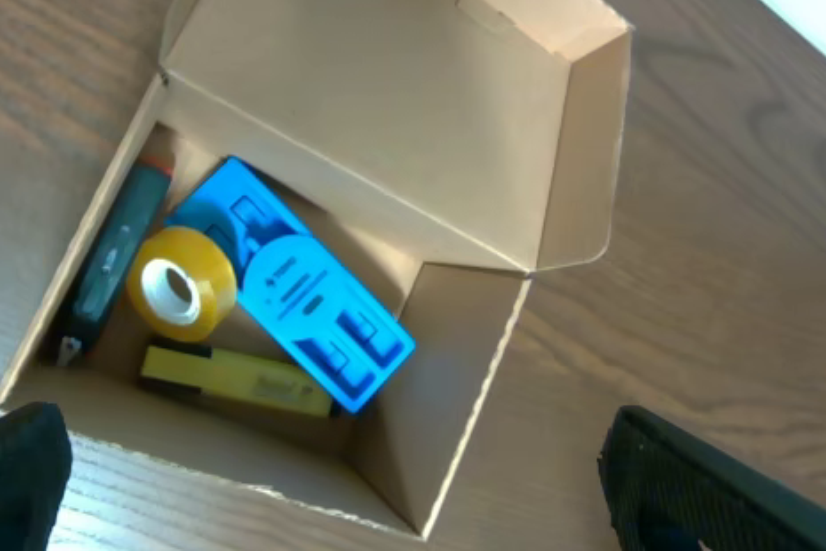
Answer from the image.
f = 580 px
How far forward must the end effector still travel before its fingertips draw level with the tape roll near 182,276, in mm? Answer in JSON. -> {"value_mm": 174}
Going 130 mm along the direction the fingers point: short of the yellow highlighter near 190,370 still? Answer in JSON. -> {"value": true}
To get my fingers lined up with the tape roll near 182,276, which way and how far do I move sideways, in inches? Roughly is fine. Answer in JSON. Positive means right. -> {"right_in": -3}
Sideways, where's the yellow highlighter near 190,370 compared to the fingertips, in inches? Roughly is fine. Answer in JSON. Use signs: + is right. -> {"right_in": -3}
